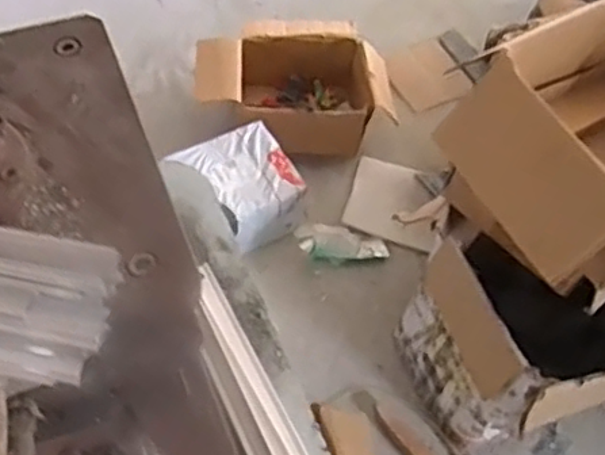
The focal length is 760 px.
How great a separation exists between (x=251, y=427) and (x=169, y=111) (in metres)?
1.53

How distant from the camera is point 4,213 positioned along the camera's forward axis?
386 mm

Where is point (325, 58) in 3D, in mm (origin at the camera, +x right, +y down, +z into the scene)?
(51, -423, 2018)

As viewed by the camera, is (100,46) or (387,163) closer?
(100,46)

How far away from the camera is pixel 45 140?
0.42 metres

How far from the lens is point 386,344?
1679 mm

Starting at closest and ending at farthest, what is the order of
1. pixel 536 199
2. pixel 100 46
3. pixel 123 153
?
pixel 123 153 < pixel 100 46 < pixel 536 199

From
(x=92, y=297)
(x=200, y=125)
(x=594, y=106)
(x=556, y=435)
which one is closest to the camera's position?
(x=92, y=297)

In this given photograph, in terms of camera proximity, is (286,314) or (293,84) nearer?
(286,314)

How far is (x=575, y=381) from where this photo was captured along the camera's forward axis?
1.28 m

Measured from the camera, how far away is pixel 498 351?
4.529ft

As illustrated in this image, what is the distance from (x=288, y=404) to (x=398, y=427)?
0.99 metres

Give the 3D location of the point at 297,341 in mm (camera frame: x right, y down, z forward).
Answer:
(-13, 246, 1641)

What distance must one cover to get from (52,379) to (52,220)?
0.313ft

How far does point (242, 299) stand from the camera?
2.255 feet

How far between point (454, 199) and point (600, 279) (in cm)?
34.7

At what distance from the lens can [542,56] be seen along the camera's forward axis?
52.10 inches

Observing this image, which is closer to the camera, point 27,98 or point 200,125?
point 27,98

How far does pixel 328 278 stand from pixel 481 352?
0.44m

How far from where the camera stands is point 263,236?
172.8 cm

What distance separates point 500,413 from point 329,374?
0.37 metres

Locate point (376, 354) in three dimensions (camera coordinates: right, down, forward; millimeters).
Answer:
(158, 275, 1672)

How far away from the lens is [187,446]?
1.772ft
